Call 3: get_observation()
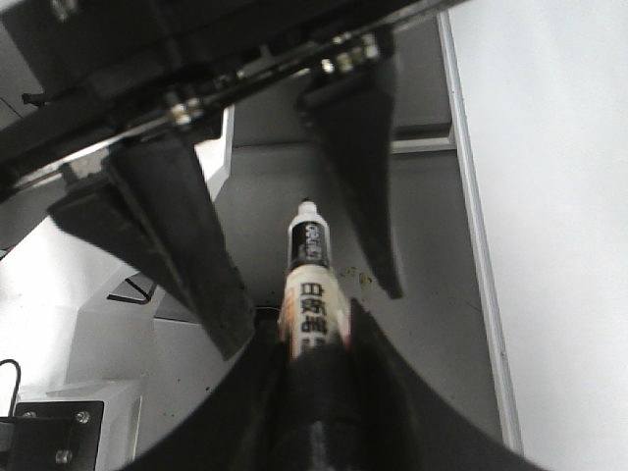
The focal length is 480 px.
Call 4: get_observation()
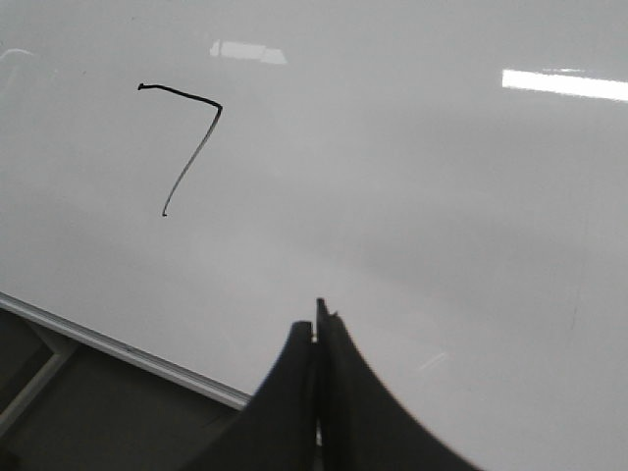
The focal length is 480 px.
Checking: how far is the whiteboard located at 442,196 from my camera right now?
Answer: Roughly 32.5 centimeters.
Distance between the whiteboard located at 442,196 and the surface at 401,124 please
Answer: 5.6 centimeters or so.
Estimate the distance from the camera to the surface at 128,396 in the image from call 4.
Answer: Roughly 118.4 centimeters.
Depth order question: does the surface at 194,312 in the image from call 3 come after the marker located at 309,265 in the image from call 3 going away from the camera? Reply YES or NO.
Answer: YES
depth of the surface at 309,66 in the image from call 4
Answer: Close to 34.5 centimeters.
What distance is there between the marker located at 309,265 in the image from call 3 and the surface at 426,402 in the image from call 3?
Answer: Straight line: 6.5 centimeters.
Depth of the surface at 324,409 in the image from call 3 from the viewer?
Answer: That's 7.7 centimeters.
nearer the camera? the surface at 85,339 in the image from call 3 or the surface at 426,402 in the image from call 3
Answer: The surface at 426,402 in the image from call 3, by the look of it.
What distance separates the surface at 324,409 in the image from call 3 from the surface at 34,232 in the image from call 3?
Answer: The distance is about 50.5 centimeters.
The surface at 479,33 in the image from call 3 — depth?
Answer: Close to 52.5 centimeters.
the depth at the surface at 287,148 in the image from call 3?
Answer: The camera is 133.3 centimeters from the surface at 287,148 in the image from call 3.
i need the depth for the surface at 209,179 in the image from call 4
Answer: I'd say 40.6 centimeters.
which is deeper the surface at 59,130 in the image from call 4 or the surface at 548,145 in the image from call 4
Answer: the surface at 59,130 in the image from call 4
